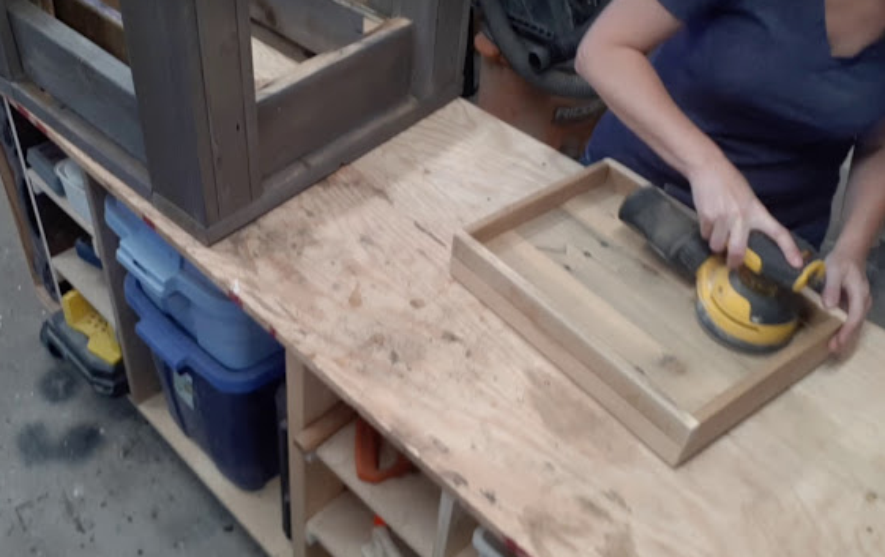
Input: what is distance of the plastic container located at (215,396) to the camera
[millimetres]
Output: 2453mm
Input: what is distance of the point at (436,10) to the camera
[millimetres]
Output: 2211mm
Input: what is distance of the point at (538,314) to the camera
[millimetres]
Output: 1906mm
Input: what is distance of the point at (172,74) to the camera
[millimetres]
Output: 1906mm
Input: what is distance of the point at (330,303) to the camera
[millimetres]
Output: 1992mm
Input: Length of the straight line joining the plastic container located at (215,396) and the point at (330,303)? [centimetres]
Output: 56.0cm
